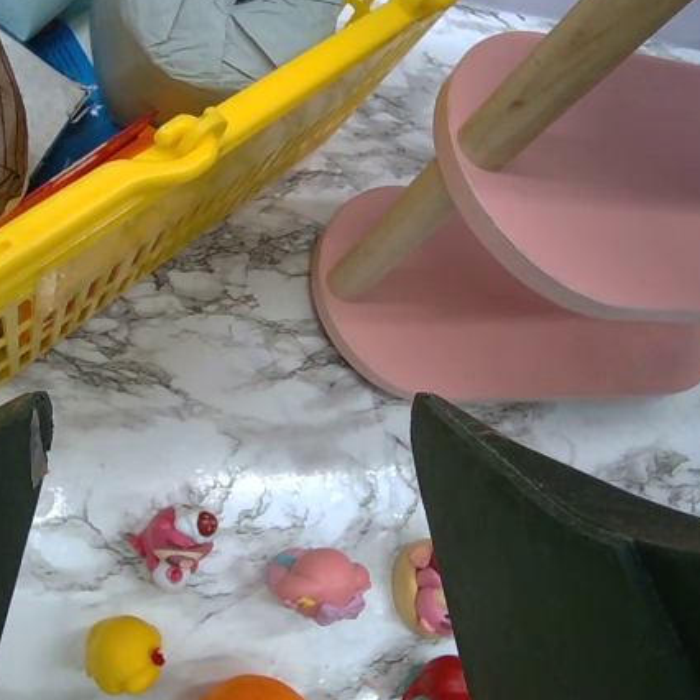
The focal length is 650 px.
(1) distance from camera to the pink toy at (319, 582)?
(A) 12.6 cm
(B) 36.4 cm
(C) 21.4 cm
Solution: (B)
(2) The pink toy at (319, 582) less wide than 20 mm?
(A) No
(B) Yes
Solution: (A)
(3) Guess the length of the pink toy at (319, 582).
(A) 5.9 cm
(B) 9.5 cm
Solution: (A)
